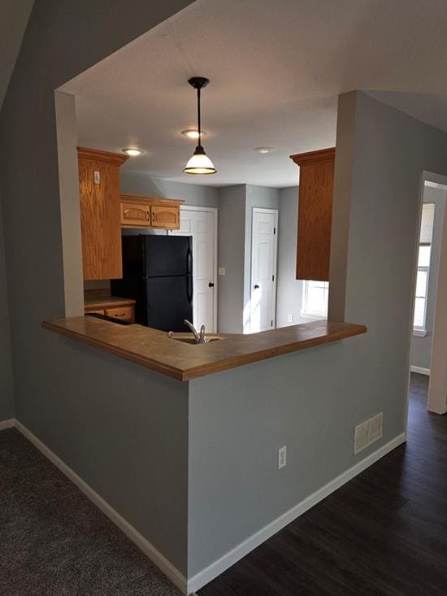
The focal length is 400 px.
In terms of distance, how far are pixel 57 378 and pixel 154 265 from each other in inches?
78.5

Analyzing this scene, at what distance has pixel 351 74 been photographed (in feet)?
6.51

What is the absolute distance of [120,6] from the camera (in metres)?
1.75

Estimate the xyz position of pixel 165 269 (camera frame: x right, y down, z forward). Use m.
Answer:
(-0.64, -0.31, 4.42)

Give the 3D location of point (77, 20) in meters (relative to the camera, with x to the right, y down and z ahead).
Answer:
(-0.74, -1.40, 2.05)

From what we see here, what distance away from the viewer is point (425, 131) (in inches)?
111

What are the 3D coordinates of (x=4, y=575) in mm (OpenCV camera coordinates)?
(-985, 1247, 1806)

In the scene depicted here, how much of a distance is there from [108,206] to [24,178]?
66 cm

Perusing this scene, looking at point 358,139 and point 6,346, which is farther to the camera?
point 6,346

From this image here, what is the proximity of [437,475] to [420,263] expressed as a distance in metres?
2.83

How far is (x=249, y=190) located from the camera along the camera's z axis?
5.75 m

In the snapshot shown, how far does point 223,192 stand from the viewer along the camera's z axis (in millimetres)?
6050

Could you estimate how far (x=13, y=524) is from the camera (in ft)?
7.00

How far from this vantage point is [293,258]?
20.1ft

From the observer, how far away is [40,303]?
8.81ft

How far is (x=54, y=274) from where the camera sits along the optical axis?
2.48 metres

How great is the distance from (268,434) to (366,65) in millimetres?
1811

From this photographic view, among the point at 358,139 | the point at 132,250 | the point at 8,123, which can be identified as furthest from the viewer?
the point at 132,250

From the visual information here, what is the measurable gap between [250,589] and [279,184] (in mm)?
5078

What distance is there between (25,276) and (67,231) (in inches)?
27.8

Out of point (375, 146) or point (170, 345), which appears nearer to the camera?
point (170, 345)

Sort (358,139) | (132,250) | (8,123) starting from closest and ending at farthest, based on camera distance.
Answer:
(358,139), (8,123), (132,250)
